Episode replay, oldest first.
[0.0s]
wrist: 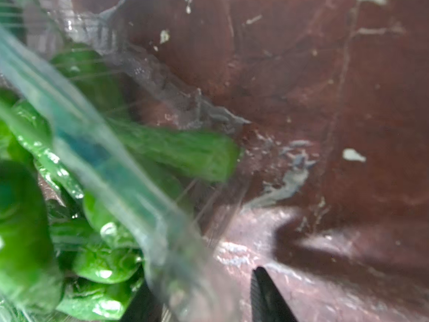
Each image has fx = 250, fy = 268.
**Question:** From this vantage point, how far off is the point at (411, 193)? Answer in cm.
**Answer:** 7.1 cm

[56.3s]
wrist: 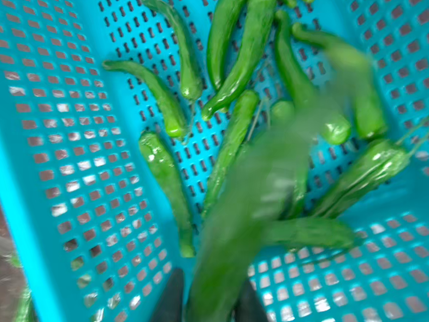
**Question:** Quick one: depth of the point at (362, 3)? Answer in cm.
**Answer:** 16.4 cm

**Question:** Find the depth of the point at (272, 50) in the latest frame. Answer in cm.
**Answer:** 19.5 cm

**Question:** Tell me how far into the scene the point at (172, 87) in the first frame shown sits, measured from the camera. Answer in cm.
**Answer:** 9.7 cm

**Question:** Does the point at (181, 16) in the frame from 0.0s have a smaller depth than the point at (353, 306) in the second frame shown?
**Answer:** yes

